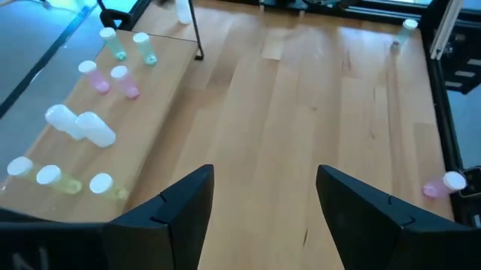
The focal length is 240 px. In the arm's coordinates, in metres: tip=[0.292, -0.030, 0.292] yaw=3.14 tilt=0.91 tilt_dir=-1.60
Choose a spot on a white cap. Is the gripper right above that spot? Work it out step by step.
White cap: at (20, 165)
Spot straight below the gripper: (243, 256)
Error right in the picture ≈ -0.304 m
Error up in the picture ≈ 0.099 m
Picture right, in the arm's axes = (cos(yaw), sin(yaw)) = (cos(3.14), sin(3.14)) = (-1.000, 0.002)
Picture up, in the arm's axes = (-sin(yaw), cos(yaw)) = (-0.002, -1.000)
Move = error right * picture right + error up * picture up = -0.304 * (-1.000, 0.002) + 0.099 * (-0.002, -1.000) = (0.304, -0.100) m
Goal = tip + move = (0.292, -0.030) + (0.304, -0.100) = (0.596, -0.130) m
Length of the move = sqrt(0.304^2 + (-0.100)^2) = 0.320 m
Lined up (within 0.02 m)? 0.320 >= 0.02, so no
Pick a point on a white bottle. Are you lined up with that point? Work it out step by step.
White bottle: at (99, 133)
Spot straight below the gripper: (243, 256)
Error right in the picture ≈ -0.225 m
Error up in the picture ≈ 0.161 m
Picture right, in the arm's axes = (cos(yaw), sin(yaw)) = (cos(3.14), sin(3.14)) = (-1.000, 0.002)
Picture up, in the arm's axes = (-sin(yaw), cos(yaw)) = (-0.002, -1.000)
Move = error right * picture right + error up * picture up = -0.225 * (-1.000, 0.002) + 0.161 * (-0.002, -1.000) = (0.225, -0.161) m
Goal = tip + move = (0.292, -0.030) + (0.225, -0.161) = (0.517, -0.191) m
Length of the move = sqrt(0.225^2 + (-0.161)^2) = 0.277 m
Lined up (within 0.02 m)? 0.277 >= 0.02, so no
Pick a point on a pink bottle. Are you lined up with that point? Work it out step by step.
Pink bottle: at (87, 67)
Spot straight below the gripper: (243, 256)
Error right in the picture ≈ -0.268 m
Error up in the picture ≈ 0.277 m
Picture right, in the arm's axes = (cos(yaw), sin(yaw)) = (cos(3.14), sin(3.14)) = (-1.000, 0.002)
Picture up, in the arm's axes = (-sin(yaw), cos(yaw)) = (-0.002, -1.000)
Move = error right * picture right + error up * picture up = -0.268 * (-1.000, 0.002) + 0.277 * (-0.002, -1.000) = (0.267, -0.278) m
Goal = tip + move = (0.292, -0.030) + (0.267, -0.278) = (0.559, -0.308) m
Length of the move = sqrt(0.267^2 + (-0.278)^2) = 0.385 m
Lined up (within 0.02 m)? 0.385 >= 0.02, so no
